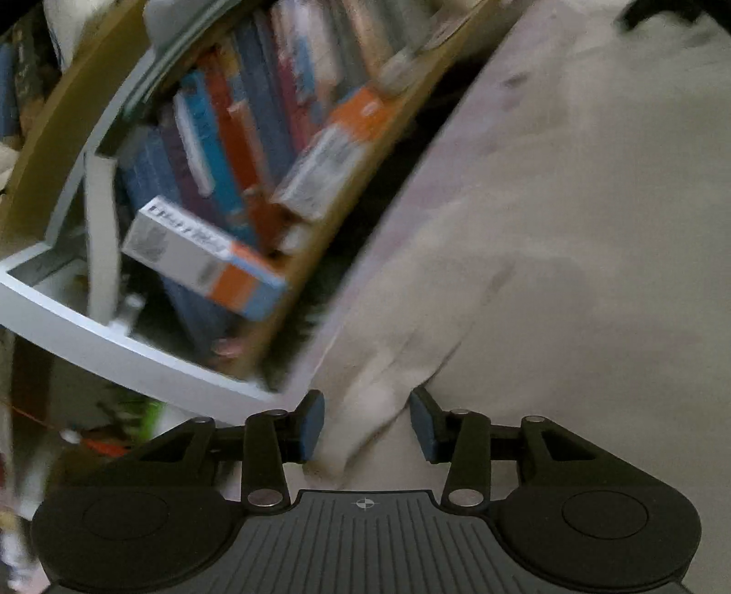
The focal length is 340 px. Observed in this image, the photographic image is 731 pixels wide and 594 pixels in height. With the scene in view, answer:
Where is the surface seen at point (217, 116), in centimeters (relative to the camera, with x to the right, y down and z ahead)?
(-15.0, -18.5, 29.1)

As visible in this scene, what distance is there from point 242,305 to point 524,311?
0.234 metres

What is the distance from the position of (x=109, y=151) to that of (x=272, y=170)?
182mm

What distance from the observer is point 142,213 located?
0.226 meters

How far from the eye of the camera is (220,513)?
0.051 m

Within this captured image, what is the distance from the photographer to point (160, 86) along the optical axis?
0.823ft

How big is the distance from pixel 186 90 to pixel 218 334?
10.34 inches

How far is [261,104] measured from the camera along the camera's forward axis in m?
0.305

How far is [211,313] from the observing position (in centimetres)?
34.3

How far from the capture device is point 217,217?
0.321 metres

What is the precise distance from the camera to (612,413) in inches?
3.79

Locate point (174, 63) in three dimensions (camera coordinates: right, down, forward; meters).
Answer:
(-0.187, -0.233, 0.240)

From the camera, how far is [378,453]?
0.150 m

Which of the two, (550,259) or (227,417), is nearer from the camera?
(550,259)

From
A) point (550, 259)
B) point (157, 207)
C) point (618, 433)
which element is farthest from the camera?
point (157, 207)

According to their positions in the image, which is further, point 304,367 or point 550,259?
point 304,367

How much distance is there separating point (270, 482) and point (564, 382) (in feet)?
0.376

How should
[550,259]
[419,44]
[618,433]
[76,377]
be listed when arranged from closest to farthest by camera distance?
[618,433]
[550,259]
[419,44]
[76,377]

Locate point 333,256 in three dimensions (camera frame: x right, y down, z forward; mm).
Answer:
(-38, -48, 410)

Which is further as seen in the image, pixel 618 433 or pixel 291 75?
pixel 291 75

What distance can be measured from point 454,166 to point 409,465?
0.696 ft

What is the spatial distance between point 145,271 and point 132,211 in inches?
2.66

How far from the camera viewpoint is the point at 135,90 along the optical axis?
0.226 meters
